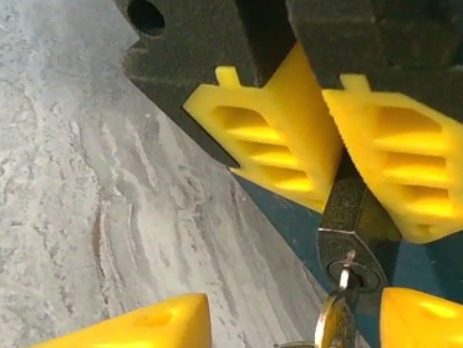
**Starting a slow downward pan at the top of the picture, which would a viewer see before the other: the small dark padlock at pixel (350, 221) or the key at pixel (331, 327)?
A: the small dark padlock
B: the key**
A

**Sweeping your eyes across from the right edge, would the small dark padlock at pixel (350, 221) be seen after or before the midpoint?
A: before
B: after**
A

